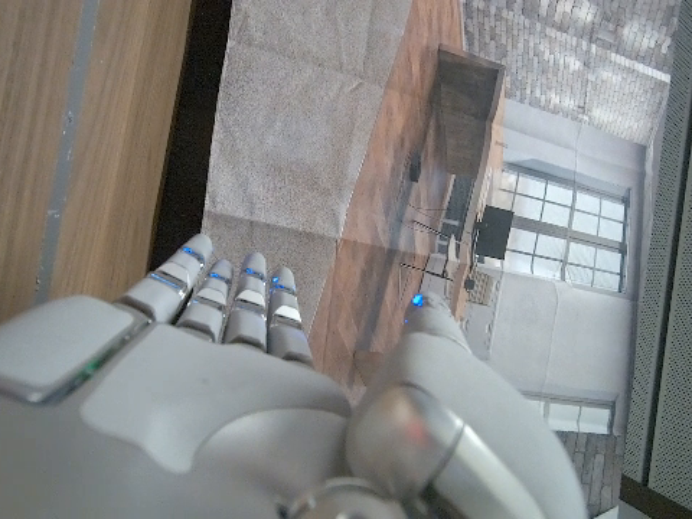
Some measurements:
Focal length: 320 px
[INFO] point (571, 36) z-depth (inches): 23.8
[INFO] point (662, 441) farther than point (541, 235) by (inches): 21.8
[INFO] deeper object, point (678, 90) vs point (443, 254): point (678, 90)
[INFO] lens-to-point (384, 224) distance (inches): 19.6
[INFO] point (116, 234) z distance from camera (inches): 11.9
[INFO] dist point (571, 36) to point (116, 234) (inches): 29.8
